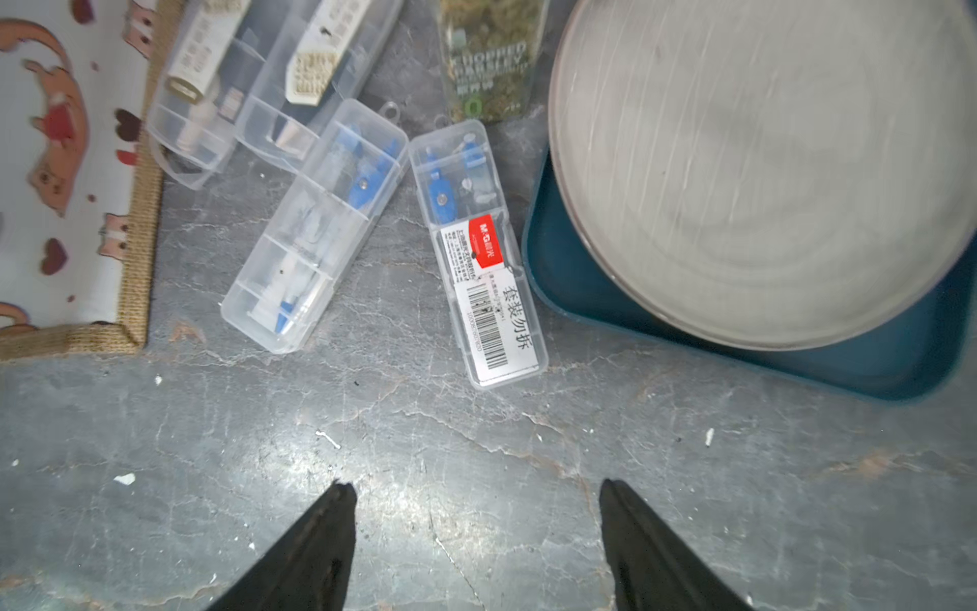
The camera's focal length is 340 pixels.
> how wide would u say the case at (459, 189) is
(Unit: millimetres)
40 mm
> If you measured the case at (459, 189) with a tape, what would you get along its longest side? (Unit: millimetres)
125 mm
